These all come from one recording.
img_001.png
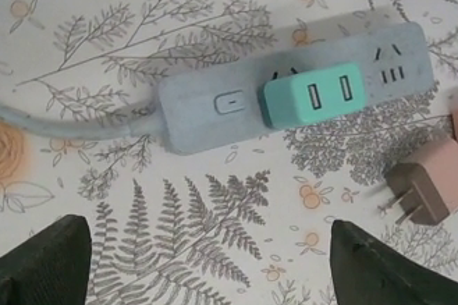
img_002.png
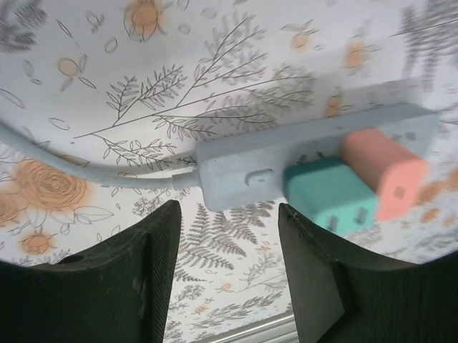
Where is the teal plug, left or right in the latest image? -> Right.
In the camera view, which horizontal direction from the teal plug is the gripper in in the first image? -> Left.
